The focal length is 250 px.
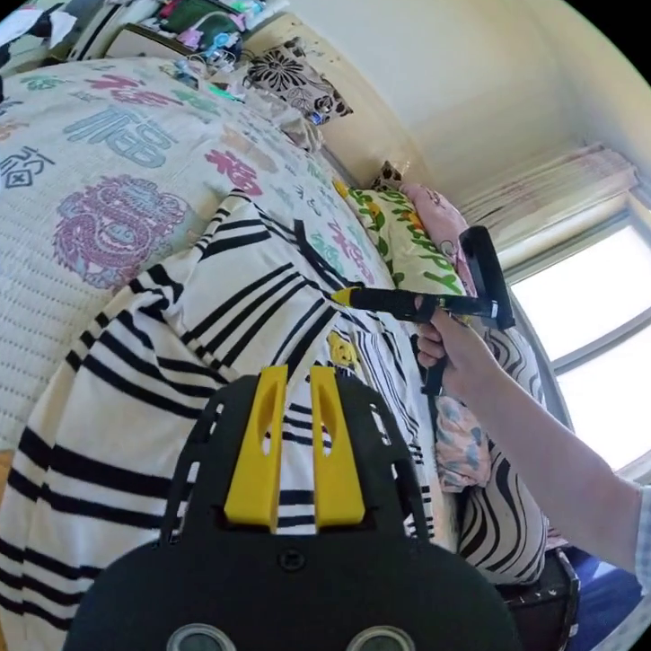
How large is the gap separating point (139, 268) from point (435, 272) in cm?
108.1

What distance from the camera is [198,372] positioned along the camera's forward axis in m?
0.169

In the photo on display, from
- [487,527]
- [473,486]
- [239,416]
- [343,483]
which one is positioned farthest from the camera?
[473,486]

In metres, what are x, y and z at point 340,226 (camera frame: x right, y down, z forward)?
(0.050, -0.300, 0.748)

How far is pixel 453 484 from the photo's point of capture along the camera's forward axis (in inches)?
20.19

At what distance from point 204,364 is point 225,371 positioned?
0.018 m

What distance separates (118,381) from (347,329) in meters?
0.323

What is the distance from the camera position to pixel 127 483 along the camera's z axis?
0.095m

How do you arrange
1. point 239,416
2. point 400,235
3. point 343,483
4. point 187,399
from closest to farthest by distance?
point 343,483 → point 239,416 → point 187,399 → point 400,235

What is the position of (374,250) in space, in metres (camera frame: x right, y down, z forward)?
(0.215, -0.326, 1.073)

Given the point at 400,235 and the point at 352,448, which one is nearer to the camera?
the point at 352,448

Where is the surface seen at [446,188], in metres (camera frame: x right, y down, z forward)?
(0.987, -1.124, 1.791)

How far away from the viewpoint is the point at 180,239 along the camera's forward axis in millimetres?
216

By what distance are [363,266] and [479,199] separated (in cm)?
160.9

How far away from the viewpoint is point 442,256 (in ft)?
3.695

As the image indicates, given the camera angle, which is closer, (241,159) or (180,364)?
(180,364)

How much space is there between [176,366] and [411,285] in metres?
0.988

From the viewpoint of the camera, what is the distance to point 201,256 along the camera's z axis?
0.210 metres

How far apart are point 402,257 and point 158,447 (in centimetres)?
113.2

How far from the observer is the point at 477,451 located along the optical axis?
567mm

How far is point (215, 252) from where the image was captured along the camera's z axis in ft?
0.759

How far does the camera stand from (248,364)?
0.204m
